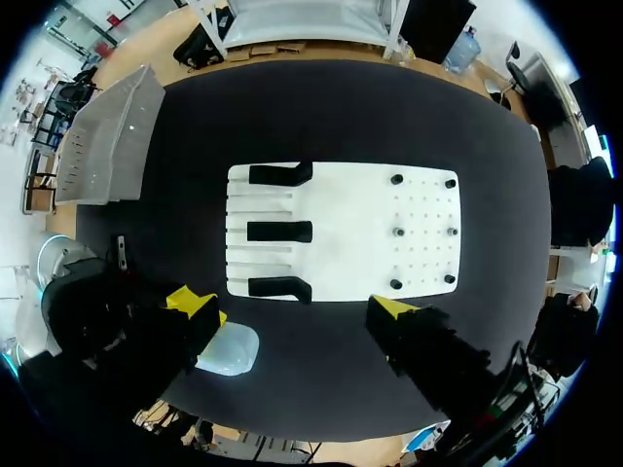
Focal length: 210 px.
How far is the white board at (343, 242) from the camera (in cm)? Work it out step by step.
Actual size ≈ 15.7 cm
Edge pixels: (343, 162), (343, 301)
Apparent size = 301 - 162 = 139 px
Depth = focal length × actual size / apparent size = 210 × 15.7 / 139 = 23.7 cm
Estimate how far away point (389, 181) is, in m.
0.22
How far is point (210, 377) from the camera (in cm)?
23.9
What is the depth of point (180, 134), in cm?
25.1
